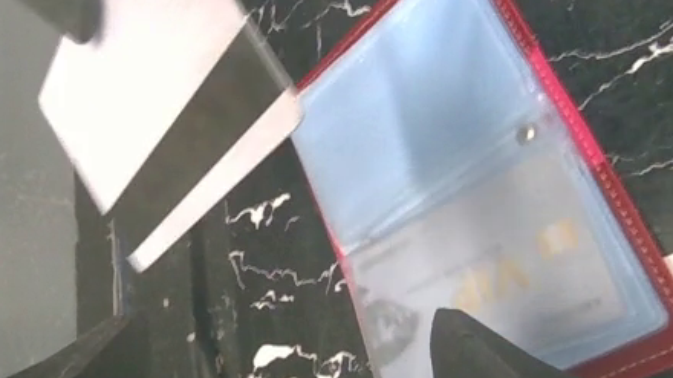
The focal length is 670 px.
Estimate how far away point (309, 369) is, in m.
0.27
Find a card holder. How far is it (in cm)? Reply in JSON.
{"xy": [484, 222], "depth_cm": 21.1}
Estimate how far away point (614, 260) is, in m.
0.18
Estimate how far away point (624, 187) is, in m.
0.19
